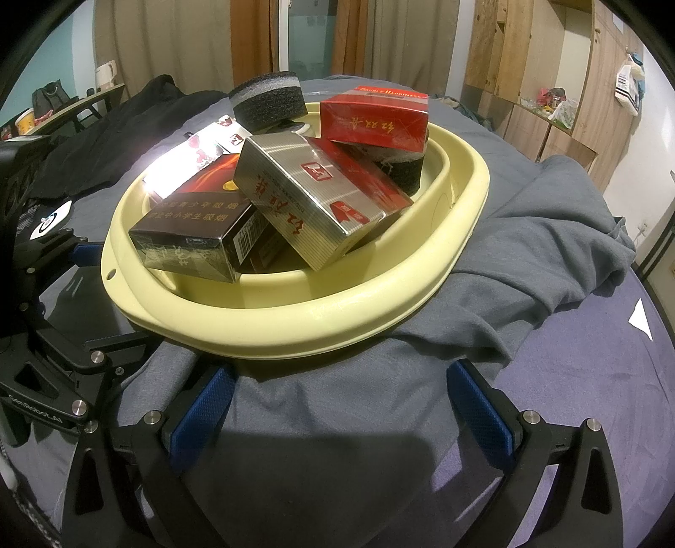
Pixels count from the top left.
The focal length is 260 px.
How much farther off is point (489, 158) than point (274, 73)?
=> 0.050 m.
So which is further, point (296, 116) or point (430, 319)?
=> Point (296, 116).
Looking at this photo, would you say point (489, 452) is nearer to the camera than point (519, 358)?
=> Yes.
